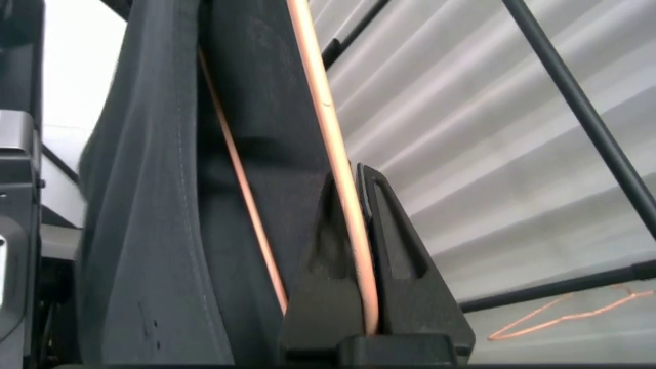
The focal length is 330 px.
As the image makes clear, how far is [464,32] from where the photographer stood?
1.24 meters

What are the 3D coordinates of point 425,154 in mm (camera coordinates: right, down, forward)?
(416, -127, 1381)

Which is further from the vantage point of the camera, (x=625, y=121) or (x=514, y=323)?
(x=514, y=323)

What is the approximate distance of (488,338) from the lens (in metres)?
1.15

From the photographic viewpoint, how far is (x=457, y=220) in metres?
1.30

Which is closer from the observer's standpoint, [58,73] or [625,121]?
[625,121]

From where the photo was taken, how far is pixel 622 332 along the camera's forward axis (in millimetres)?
902

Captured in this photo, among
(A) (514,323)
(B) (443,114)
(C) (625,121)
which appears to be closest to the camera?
(C) (625,121)

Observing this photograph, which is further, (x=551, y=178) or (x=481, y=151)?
(x=481, y=151)

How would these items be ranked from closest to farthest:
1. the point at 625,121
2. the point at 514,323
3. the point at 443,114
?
the point at 625,121
the point at 514,323
the point at 443,114

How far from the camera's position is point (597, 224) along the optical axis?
3.091ft

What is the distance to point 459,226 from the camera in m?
1.30

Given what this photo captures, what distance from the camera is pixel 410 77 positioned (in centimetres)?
144.5

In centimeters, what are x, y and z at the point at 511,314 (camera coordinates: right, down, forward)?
(64.3, 44.9, 113.1)

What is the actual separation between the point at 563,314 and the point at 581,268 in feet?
0.52

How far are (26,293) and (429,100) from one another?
1339mm

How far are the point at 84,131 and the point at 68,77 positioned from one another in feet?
0.74

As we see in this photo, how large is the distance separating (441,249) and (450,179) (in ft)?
0.92

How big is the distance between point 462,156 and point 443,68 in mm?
363

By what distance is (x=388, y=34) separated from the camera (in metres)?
1.50

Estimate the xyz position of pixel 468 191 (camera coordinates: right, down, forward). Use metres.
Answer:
(0.537, 0.025, 1.241)

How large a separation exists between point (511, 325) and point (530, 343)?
0.08 m

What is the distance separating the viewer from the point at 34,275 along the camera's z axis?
13.35 inches
